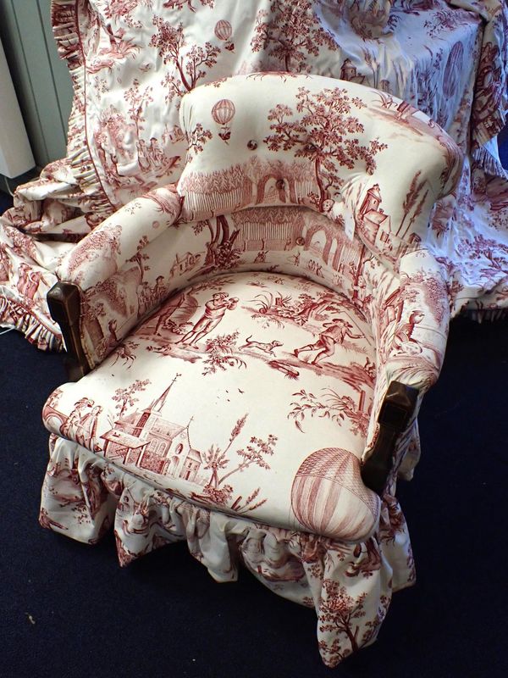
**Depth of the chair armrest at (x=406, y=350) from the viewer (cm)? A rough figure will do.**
132 cm.

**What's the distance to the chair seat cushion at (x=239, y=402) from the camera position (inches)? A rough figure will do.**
56 in.

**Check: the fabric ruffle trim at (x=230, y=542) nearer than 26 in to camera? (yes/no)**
No.

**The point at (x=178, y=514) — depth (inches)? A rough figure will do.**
59 in.

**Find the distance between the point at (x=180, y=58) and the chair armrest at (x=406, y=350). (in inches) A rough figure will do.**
29 in.

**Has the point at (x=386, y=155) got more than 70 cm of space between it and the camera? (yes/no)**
Yes.

